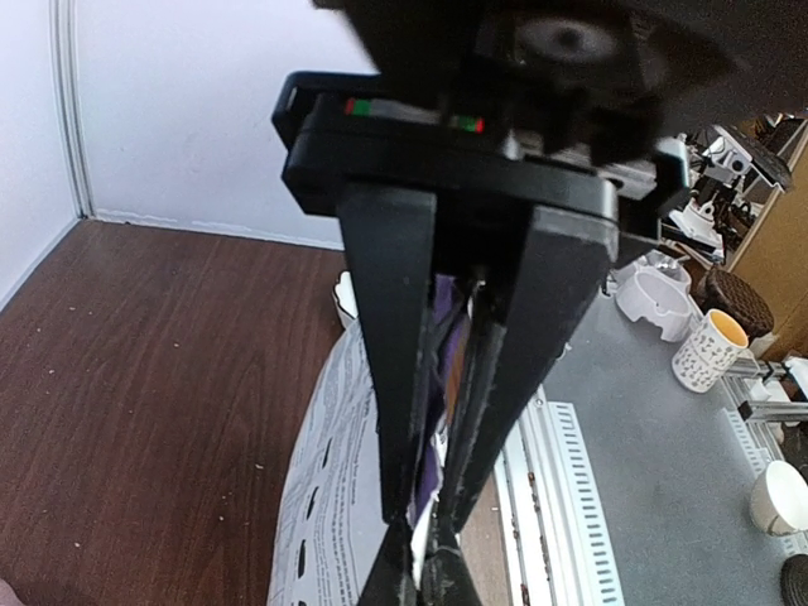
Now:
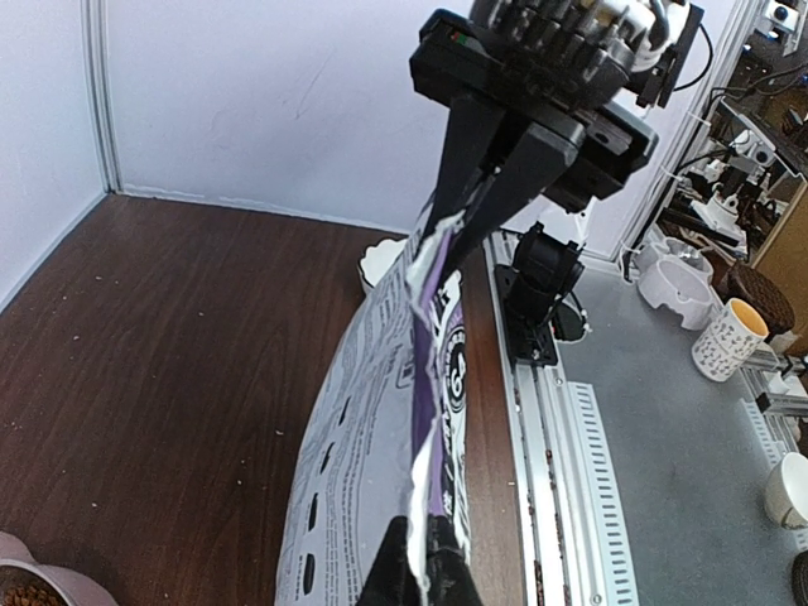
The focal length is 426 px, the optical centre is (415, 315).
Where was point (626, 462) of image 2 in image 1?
[610, 480]
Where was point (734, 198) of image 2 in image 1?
[709, 205]
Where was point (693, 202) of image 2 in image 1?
[669, 210]
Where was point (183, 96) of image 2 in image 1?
[154, 119]
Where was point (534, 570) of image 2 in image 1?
[521, 593]
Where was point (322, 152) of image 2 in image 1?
hidden
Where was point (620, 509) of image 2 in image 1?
[605, 528]
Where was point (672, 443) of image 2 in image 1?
[655, 458]
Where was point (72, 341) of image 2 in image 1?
[47, 375]
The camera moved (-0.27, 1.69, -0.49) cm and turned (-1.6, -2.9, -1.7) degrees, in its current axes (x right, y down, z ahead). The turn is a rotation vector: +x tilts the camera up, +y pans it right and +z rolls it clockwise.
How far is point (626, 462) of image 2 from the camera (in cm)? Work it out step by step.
Same point in image 1: (610, 480)
Lens distortion: too large to triangulate
Estimated depth ≈ 45.3 cm
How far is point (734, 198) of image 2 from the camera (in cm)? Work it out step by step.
Same point in image 1: (709, 205)
Lens distortion: too large to triangulate
Estimated depth ≈ 100.4 cm
